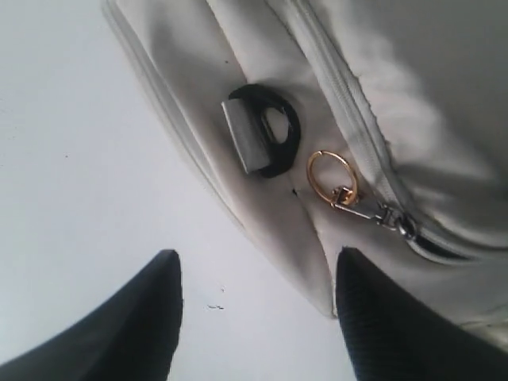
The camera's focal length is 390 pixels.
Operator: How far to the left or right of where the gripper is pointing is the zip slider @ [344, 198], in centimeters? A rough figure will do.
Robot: 4 cm to the right
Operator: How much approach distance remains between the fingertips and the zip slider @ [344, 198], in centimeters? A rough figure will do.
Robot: 7 cm
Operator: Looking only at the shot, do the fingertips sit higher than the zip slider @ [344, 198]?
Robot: no
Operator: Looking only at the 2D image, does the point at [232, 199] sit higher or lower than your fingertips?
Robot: higher
